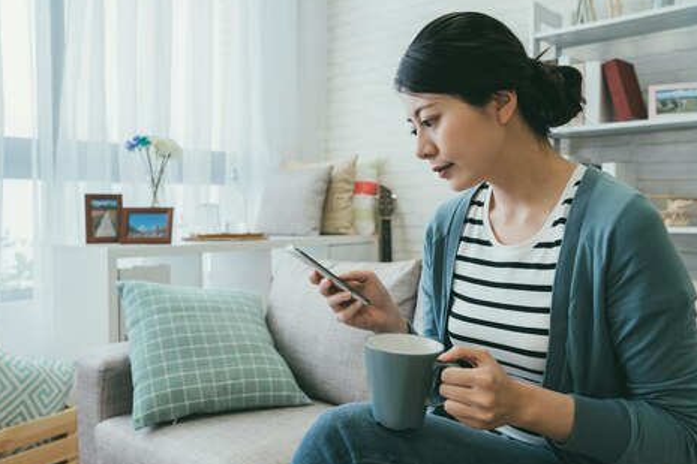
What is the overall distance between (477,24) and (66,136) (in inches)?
82.1

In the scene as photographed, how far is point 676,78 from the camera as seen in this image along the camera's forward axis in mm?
2685

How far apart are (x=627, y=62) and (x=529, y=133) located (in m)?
1.92

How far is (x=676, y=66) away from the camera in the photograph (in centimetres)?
268

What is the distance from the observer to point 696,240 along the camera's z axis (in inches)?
104

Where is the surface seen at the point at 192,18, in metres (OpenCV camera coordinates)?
(-0.72, -0.98, 3.12)

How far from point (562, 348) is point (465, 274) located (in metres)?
0.22

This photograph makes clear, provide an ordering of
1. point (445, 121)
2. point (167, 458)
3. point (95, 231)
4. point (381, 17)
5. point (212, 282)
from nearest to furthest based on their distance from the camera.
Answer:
1. point (445, 121)
2. point (167, 458)
3. point (95, 231)
4. point (212, 282)
5. point (381, 17)

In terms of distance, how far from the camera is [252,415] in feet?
5.23

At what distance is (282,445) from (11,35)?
1893mm

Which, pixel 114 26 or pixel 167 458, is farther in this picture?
pixel 114 26

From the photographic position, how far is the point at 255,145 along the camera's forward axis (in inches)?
136

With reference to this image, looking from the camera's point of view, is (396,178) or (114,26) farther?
(396,178)

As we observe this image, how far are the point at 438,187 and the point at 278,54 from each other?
42.7 inches

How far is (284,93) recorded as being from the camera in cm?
358

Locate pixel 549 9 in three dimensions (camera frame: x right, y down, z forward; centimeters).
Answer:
(85, -94, 295)

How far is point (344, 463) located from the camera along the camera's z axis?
89 centimetres

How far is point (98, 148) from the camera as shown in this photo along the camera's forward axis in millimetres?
2731

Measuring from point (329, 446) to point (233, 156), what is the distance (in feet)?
8.43

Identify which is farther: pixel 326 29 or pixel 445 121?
pixel 326 29

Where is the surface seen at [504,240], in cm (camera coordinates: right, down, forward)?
(24, 1, 106)

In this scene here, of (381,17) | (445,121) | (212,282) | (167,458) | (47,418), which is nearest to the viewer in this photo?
(445,121)

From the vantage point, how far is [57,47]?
262 centimetres
